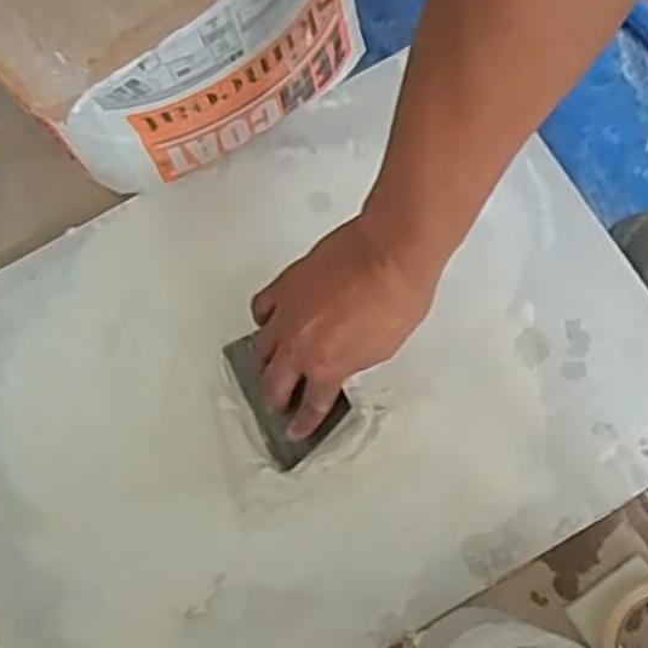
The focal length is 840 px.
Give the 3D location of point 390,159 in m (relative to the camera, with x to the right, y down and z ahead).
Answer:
(0.036, -0.090, 0.470)

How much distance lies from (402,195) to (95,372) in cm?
31.3

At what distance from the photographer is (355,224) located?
540 mm

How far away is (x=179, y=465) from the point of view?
0.640 meters

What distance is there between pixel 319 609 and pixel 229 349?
21.0 cm

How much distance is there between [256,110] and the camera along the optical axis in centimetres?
65.6

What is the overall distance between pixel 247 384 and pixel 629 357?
29.5 centimetres

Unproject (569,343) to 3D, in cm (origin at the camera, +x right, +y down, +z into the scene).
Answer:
(19.2, 1.6, 66.3)

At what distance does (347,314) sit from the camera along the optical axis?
520 millimetres

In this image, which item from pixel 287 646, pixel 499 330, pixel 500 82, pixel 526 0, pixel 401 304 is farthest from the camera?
pixel 499 330

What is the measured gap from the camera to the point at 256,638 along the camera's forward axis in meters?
0.600

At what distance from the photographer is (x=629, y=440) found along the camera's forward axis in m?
0.640

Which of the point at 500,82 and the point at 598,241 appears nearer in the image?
the point at 500,82

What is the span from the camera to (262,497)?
0.618m

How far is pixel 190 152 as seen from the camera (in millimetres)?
661

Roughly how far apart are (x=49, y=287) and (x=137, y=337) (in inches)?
3.30

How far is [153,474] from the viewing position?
2.087 feet

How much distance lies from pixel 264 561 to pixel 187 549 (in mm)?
59

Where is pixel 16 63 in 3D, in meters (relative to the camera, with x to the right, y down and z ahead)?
(-0.181, -0.152, 0.504)

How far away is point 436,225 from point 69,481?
13.85 inches

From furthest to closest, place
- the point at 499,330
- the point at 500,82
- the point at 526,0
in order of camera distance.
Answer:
1. the point at 499,330
2. the point at 500,82
3. the point at 526,0

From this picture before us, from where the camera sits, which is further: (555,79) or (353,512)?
(353,512)

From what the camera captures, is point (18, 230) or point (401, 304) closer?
point (401, 304)
